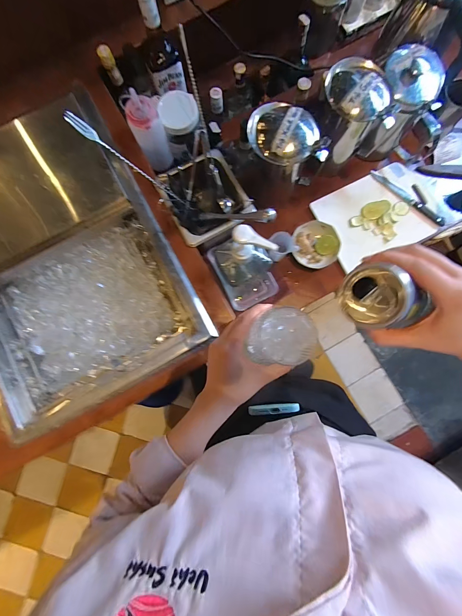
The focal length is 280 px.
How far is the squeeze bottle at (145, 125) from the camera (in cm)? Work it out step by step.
Endpoints: (133, 88), (156, 172)
True span ≈ 18.6 cm
Apparent span = sqrt((156 - 133)^2 + (172 - 88)^2) = 87 px
Distance = focal length * true span / apparent span = 280 * 18.6 / 87 = 59.9 cm
